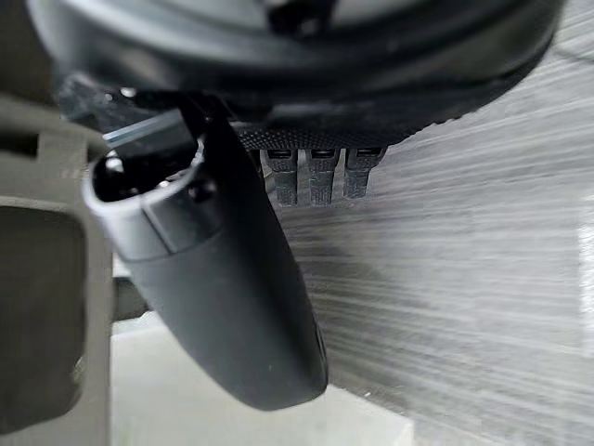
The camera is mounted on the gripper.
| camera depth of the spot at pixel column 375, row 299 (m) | 0.720 |
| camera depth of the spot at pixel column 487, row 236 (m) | 0.555 |
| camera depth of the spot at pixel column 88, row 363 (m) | 0.330 |
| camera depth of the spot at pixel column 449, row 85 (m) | 0.050 |
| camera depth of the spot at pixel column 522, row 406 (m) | 0.510 |
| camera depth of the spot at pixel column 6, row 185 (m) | 0.274 |
